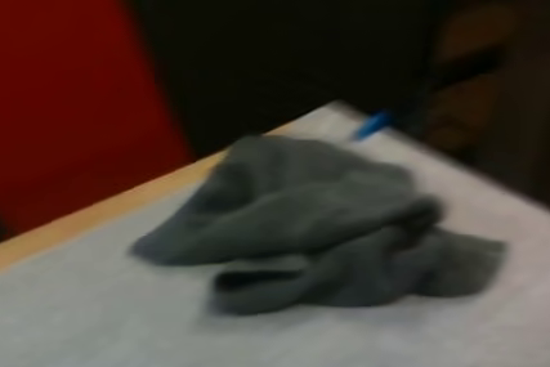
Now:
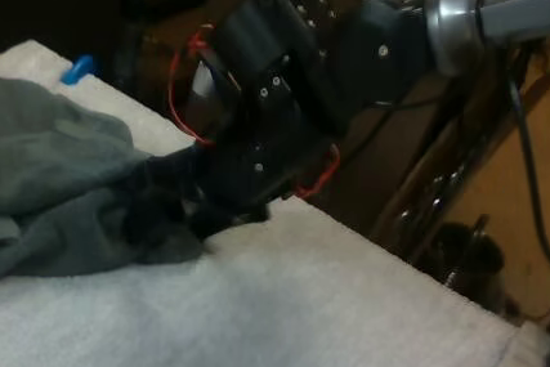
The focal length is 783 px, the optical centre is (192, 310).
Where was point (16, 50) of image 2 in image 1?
[312, 115]
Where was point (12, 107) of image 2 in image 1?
[305, 161]
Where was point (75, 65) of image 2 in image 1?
[368, 122]
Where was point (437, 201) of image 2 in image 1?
out of view
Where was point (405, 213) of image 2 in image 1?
out of view
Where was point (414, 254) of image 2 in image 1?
out of view
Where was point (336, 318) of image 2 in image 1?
out of view
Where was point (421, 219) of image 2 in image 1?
out of view
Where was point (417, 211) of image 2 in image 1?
out of view
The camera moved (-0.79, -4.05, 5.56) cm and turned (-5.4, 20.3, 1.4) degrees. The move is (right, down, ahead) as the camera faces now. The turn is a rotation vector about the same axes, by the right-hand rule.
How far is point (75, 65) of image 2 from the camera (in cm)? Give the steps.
Match in image 1: (368, 122)
Lens distortion: small
Without the rotation = (368, 122) rotated by (5.4, -20.3, -1.4) degrees = (82, 44)
Shift in y = 44 - 65 = -21 px
Pixels from centre = 44 - 310 = -266 px
Depth = (focal length · move down - pixels from centre · move ahead) / shift = (783 · (-4.05) - (-266) · 5.56) / (-21) = (-3171.15 - (-1478.96)) / (-21) = -1692.19 / (-21) = 80.6 cm
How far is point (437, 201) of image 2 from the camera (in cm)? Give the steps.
Match in image 1: out of view, so can't triangulate
Depth ≈ 121.7 cm
